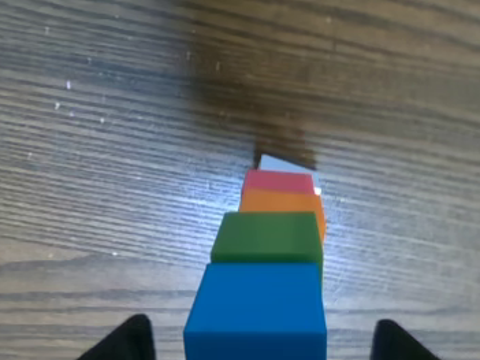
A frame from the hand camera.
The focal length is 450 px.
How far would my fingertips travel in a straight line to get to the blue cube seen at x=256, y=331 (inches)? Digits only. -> 0.9
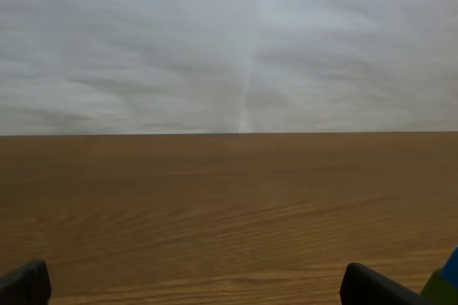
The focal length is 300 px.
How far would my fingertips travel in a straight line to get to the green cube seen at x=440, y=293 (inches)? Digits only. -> 9.1
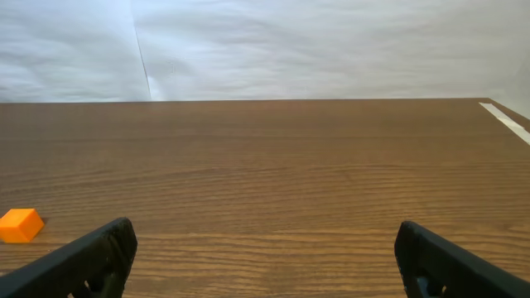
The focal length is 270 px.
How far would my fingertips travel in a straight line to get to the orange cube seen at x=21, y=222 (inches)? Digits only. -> 13.0
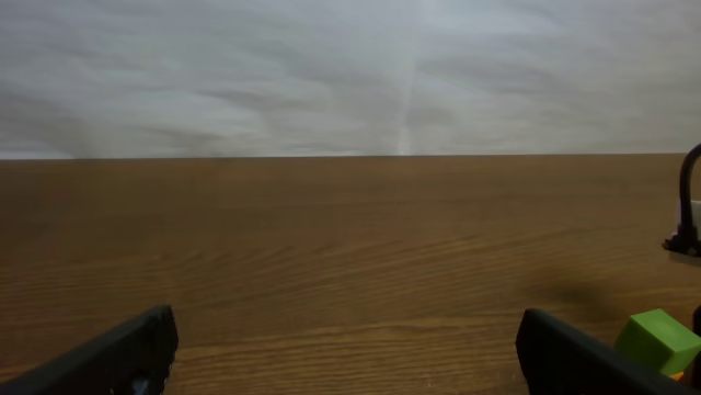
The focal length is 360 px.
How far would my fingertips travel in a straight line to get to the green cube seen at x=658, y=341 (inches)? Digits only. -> 9.0
